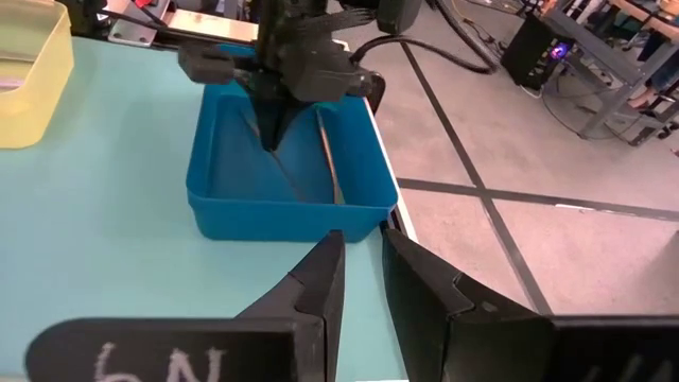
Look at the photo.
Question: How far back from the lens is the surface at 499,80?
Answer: Looks like 3050 millimeters.

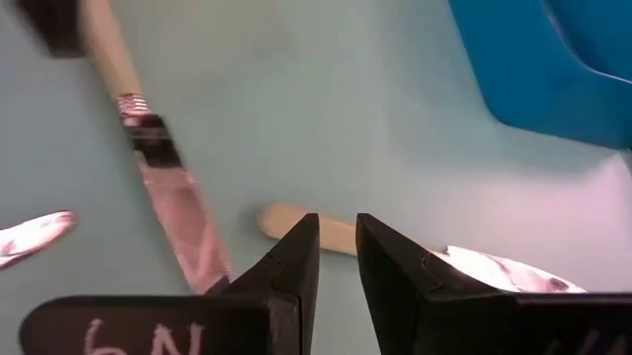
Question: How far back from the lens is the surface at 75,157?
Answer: Looks like 134 millimeters.

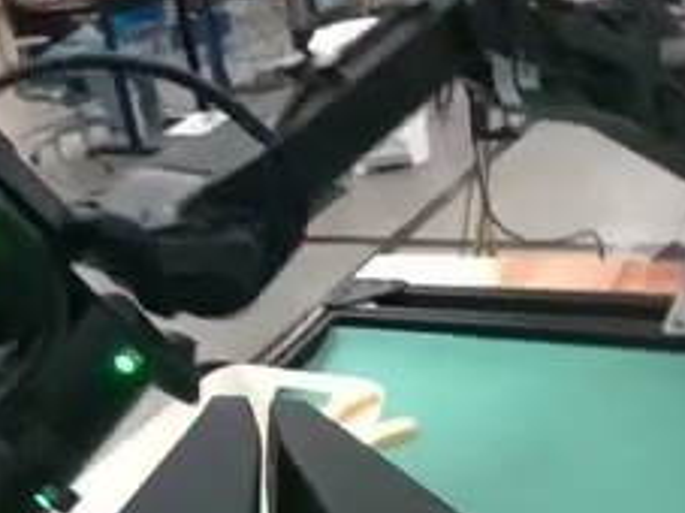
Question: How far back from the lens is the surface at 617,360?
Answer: Looks like 799 millimeters.

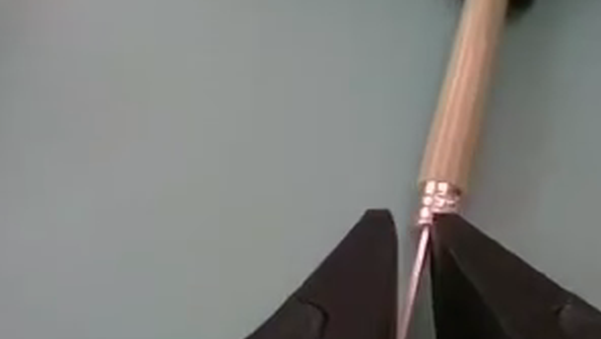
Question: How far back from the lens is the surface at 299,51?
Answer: Looks like 148 millimeters.

